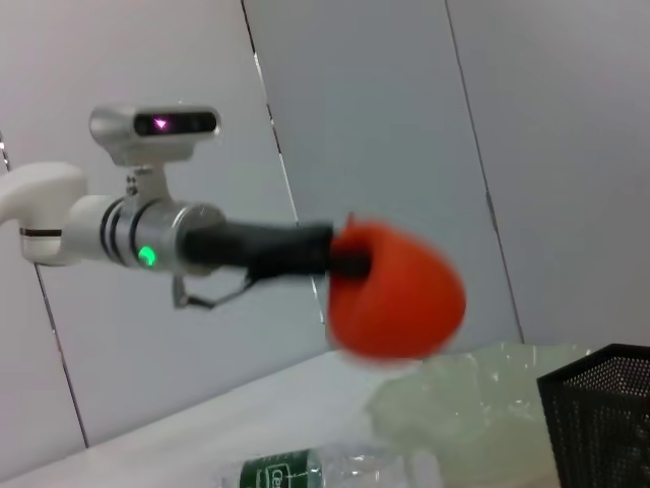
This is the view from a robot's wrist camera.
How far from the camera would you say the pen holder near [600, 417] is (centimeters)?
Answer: Around 33.4 cm.
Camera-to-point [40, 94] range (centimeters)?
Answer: Around 83.9 cm.
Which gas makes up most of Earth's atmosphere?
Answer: Nitrogen
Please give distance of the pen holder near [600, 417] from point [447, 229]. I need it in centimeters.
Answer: Around 46.2 cm.
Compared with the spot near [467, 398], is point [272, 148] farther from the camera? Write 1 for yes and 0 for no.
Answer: 1
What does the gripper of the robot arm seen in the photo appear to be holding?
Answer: It appears to be holding a rounded, reddish-orange object.
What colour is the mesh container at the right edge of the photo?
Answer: The mesh container is black.
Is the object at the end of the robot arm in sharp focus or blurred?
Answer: It is blurred, as if it was moving when the photo was taken.
